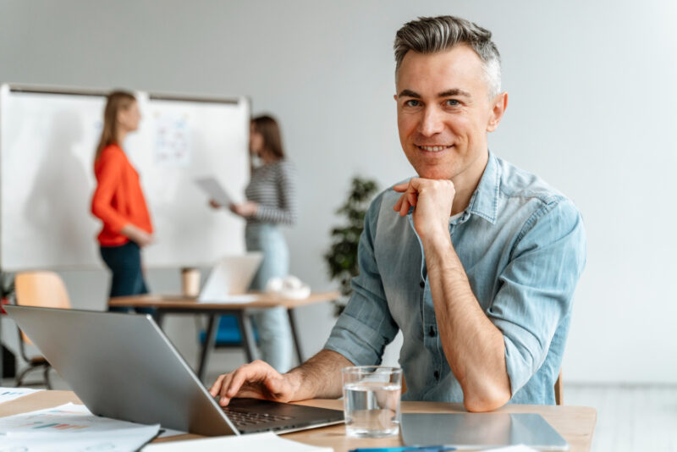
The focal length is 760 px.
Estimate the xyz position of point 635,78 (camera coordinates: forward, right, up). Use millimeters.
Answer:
(4832, 1874, 933)

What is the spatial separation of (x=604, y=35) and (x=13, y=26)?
13.6ft

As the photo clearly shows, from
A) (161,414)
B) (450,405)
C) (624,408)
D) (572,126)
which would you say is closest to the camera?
(161,414)

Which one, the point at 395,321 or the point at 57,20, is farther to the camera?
the point at 57,20

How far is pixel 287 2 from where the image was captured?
5453 mm

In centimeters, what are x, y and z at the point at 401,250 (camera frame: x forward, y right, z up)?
(150, 12, -5)

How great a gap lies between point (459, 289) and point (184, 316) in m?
4.61

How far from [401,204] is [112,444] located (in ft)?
2.37

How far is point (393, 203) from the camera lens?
1597mm

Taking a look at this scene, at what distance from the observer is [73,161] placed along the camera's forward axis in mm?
5223

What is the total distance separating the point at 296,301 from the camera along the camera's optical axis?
12.2 ft

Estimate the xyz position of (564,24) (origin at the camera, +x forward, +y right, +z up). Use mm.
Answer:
(4926, 1458, 1300)

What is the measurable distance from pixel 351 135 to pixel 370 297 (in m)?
3.91

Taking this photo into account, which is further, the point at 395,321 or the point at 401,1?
the point at 401,1

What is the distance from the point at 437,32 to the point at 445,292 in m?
0.47

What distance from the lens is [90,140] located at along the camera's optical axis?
5.24 meters

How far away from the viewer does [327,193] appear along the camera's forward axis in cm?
547

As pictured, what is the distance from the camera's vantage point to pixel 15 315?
1.06m

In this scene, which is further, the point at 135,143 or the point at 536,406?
the point at 135,143

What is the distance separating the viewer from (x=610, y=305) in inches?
191

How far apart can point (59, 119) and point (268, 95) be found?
1449 millimetres

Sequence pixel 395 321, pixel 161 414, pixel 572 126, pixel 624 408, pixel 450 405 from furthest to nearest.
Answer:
pixel 572 126
pixel 624 408
pixel 395 321
pixel 450 405
pixel 161 414

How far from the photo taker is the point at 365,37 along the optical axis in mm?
5352
